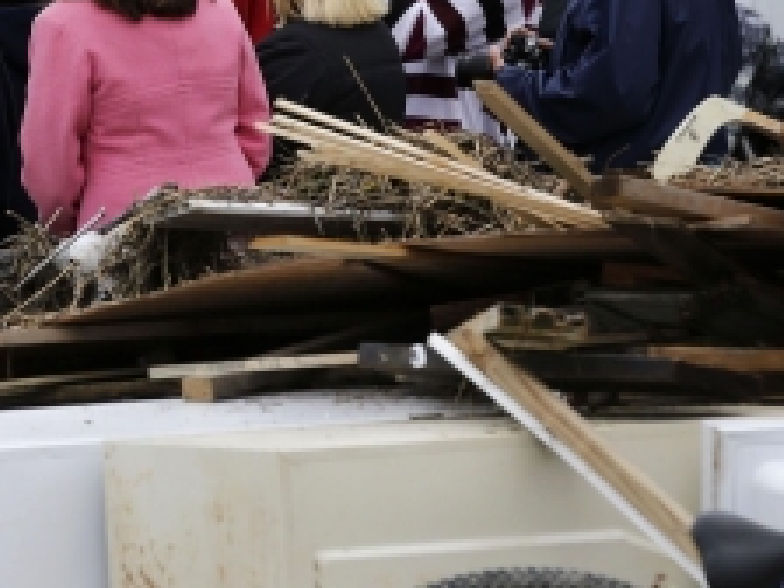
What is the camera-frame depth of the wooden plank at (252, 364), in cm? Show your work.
Opposite edges: (148, 372), (358, 357)
Actual size across the line of sight: about 31.7 cm
Size in pixels = sqrt((358 - 148)^2 + (372 - 357)^2) = 211 px
Focal length: about 5980 px
Distance from the camera = focal length * actual size / size in pixels = 5980 * 31.7 / 211 = 898.4 cm
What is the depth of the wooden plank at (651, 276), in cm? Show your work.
Opposite edges: (600, 275), (690, 280)
Actual size across the line of sight: about 13.4 cm
Size in pixels = sqrt((690 - 600)^2 + (280 - 275)^2) = 90 px
Distance from the camera = focal length * actual size / size in pixels = 5980 * 13.4 / 90 = 890.4 cm
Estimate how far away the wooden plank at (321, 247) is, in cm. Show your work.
Opposite edges: (249, 241), (413, 254)
Actual size across the line of sight: about 25.2 cm
Size in pixels = sqrt((413 - 249)^2 + (254 - 241)^2) = 165 px
Distance from the camera = focal length * actual size / size in pixels = 5980 * 25.2 / 165 = 913.3 cm
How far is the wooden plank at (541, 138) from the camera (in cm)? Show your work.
Opposite edges: (476, 81), (593, 188)
Actual size across the line of sight: about 23.9 cm
Size in pixels = sqrt((593 - 476)^2 + (188 - 81)^2) = 159 px
Distance from the camera = focal length * actual size / size in pixels = 5980 * 23.9 / 159 = 898.9 cm
